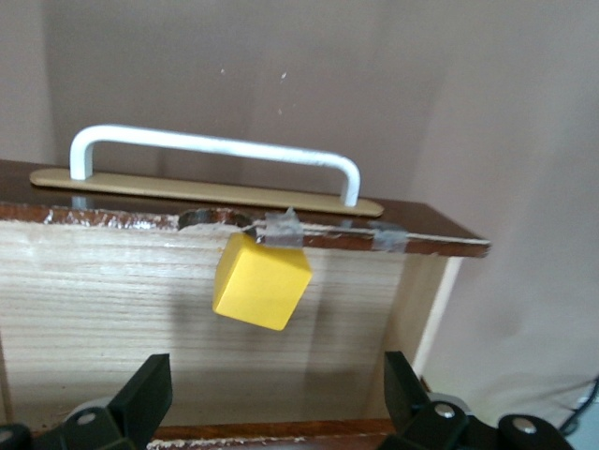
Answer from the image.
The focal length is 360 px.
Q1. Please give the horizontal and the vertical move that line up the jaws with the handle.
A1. 94 mm left and 104 mm up in the tool frame.

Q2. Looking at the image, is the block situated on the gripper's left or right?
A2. That's left.

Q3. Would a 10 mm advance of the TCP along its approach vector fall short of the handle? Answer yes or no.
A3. Yes.

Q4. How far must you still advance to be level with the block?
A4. It's 51 mm.

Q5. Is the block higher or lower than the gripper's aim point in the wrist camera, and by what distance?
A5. Move 22 mm up.

